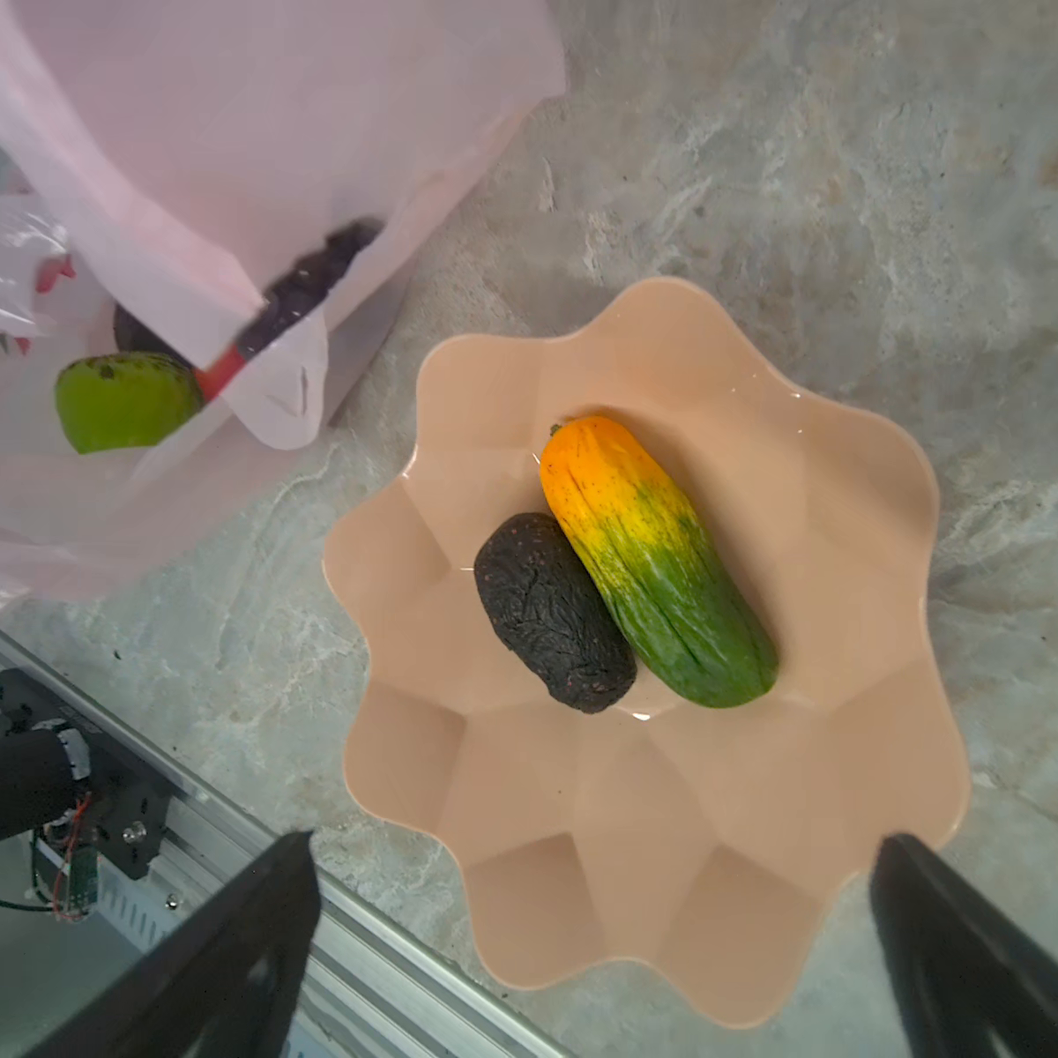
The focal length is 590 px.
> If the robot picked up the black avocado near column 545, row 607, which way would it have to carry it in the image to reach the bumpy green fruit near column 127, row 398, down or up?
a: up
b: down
a
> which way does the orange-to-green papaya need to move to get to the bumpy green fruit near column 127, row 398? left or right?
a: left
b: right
a
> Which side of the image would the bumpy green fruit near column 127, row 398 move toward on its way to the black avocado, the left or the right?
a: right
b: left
a
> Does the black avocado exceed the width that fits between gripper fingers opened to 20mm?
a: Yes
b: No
a
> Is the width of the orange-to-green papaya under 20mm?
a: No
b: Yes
a
